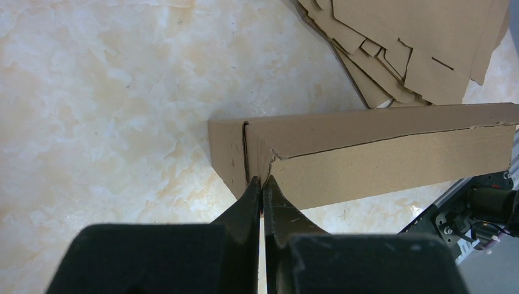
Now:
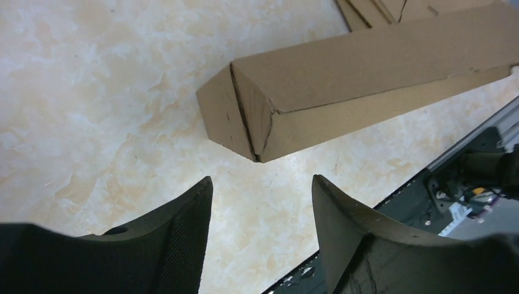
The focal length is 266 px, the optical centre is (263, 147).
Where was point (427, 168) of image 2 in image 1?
[434, 204]
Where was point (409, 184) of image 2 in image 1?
[416, 222]
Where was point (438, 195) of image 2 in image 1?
[445, 231]
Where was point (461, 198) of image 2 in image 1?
[468, 232]
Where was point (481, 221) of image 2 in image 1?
[490, 252]
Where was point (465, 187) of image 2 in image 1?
[472, 220]
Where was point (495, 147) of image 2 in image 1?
[501, 178]
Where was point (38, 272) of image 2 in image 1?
on the gripper
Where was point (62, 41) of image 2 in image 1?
[83, 121]
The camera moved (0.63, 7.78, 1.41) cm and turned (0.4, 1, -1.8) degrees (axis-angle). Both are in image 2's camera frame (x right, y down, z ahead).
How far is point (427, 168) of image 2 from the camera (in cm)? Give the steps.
In image 1: (434, 204)
Lens distortion: small
With the camera's turn undone = (434, 204) rotated by (-0.4, -1, 1.8) degrees = (426, 211)
Shift in y = 211 − 168 = 43 px
Pixels from centre = 211 − 147 = 64 px
Depth = (focal length × move down − pixels from centre × move ahead) / shift = (266 × 7.78 − 64 × 1.41) / 43 = (2069.48 − 90.24) / 43 = 1979.24 / 43 = 46.0 cm
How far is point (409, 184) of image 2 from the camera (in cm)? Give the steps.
In image 1: (416, 222)
Lens distortion: small
With the camera's turn undone = (416, 222) rotated by (-0.4, -1, 1.8) degrees = (408, 228)
Shift in y = 228 − 184 = 44 px
Pixels from centre = 228 − 147 = 81 px
Depth = (focal length × move down − pixels from centre × move ahead) / shift = (266 × 7.78 − 81 × 1.41) / 44 = (2069.48 − 114.21) / 44 = 1955.27 / 44 = 44.4 cm
